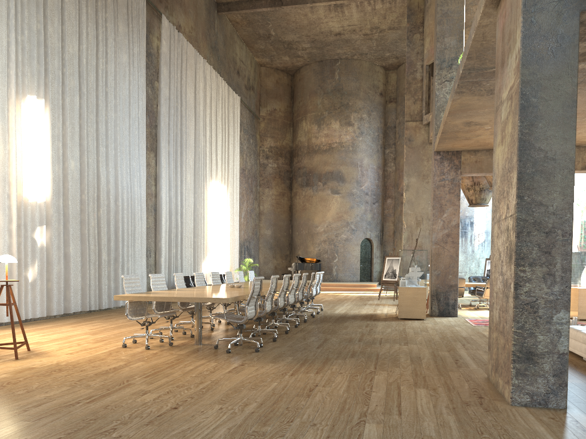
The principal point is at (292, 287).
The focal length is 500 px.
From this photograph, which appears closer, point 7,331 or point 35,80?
point 7,331

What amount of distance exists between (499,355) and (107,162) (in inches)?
421

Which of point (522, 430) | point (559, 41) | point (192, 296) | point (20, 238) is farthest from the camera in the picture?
point (20, 238)

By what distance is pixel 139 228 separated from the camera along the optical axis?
13936mm

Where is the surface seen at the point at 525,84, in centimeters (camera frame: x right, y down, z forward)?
(193, -169, 417)

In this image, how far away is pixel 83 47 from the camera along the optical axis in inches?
444

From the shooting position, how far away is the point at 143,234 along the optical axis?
14.1 m

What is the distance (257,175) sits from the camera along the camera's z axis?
26213 mm

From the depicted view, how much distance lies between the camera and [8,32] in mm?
9216

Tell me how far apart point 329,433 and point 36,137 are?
9.27m

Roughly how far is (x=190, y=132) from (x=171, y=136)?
1646 millimetres

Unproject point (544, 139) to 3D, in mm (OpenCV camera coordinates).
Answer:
(2080, -1223, 4160)

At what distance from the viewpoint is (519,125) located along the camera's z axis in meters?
4.19

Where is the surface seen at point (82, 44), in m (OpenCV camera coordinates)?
(-4.70, -5.44, 11.25)

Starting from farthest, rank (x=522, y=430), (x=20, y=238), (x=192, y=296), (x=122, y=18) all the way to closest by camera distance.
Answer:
(x=122, y=18) > (x=20, y=238) > (x=192, y=296) > (x=522, y=430)

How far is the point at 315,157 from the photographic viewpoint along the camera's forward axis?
25874 mm

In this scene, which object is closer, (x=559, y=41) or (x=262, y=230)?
(x=559, y=41)

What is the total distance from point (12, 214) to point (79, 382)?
5.81 metres

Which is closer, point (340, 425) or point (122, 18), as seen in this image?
point (340, 425)

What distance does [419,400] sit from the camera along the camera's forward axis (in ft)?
14.5

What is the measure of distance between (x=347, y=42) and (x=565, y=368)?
2269 centimetres

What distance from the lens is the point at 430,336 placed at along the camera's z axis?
843 centimetres

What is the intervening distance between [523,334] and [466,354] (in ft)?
8.51
